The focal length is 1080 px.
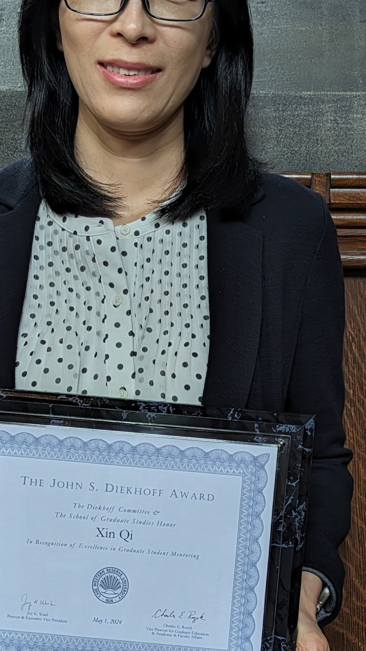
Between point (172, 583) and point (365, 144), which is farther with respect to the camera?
point (365, 144)

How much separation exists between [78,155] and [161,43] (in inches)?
6.6

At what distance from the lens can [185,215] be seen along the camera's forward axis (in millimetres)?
1151

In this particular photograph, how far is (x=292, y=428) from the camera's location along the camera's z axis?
40.8 inches

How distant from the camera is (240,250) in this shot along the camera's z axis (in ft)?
3.73

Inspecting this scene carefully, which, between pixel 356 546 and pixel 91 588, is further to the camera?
pixel 356 546

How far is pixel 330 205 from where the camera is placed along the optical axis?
1463mm

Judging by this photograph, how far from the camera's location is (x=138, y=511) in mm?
1033

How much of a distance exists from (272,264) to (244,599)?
1.13 feet

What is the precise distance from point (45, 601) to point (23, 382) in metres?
0.22

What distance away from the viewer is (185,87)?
3.71ft

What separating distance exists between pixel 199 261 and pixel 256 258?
0.06m

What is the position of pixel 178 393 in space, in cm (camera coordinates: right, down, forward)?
(0, 7, 110)

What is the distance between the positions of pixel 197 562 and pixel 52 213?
0.40 m

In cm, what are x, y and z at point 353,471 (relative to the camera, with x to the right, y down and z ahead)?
(24, 21, 153)

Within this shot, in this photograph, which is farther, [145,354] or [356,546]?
[356,546]

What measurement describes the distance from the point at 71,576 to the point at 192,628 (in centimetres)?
13

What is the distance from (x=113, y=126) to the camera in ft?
3.66

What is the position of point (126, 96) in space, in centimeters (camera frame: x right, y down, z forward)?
(-6, -22, 109)

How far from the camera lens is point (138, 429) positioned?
103cm

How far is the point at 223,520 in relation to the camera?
1033 mm
